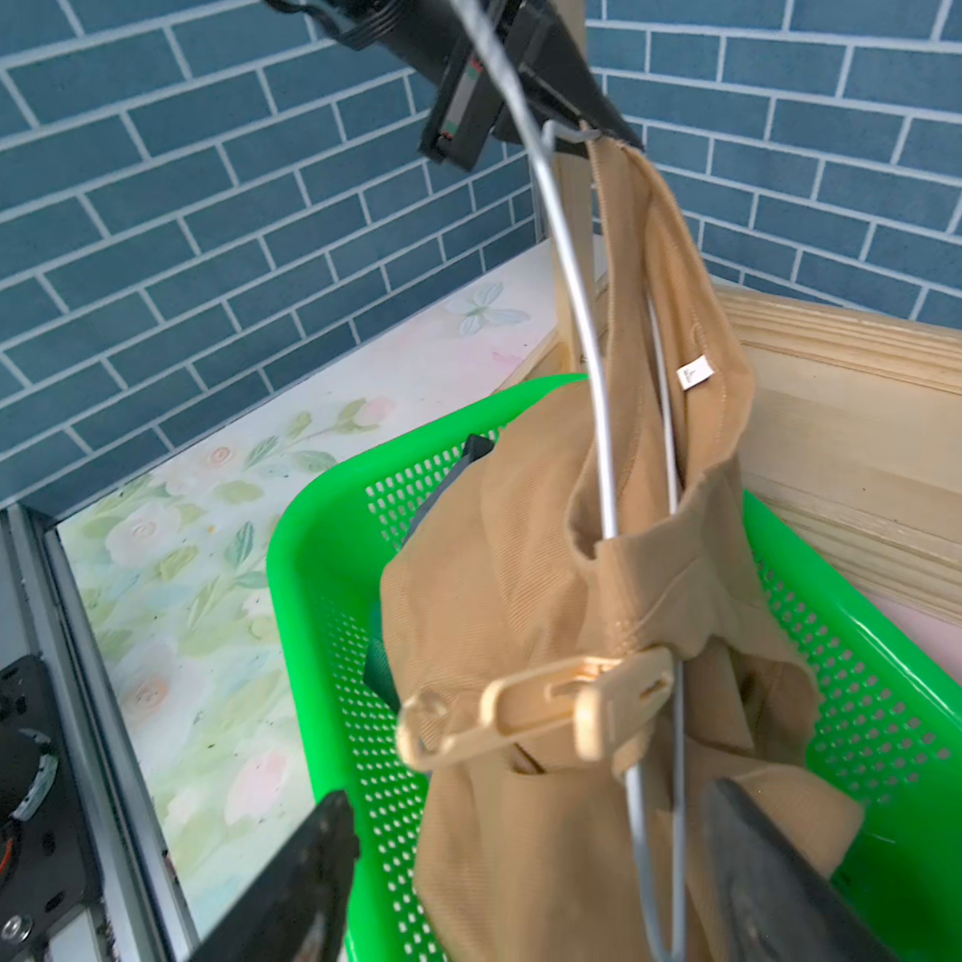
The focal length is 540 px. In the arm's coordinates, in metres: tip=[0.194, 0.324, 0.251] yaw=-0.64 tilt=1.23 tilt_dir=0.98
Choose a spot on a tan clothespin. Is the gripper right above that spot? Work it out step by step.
Tan clothespin: at (541, 708)
Where the gripper would land: (562, 920)
Gap right in the image ≈ 0.002 m
Gap up in the image ≈ 0.024 m
Image right, in the arm's axes = (cos(yaw), sin(yaw)) = (cos(-0.64), sin(-0.64)) = (0.802, -0.597)
Image up, in the arm's axes = (-sin(yaw), cos(yaw)) = (0.597, 0.802)
Move = gap right × image right + gap up × image up = 0.002 × (0.802, -0.597) + 0.024 × (0.597, 0.802) = (0.016, 0.018) m
Goal = tip + move = (0.194, 0.324) + (0.016, 0.018) = (0.210, 0.342) m
Distance to move = √(0.016² + 0.018²) = 0.024 m
Lined up (within 0.02 m)? 0.024 ≥ 0.02, so no
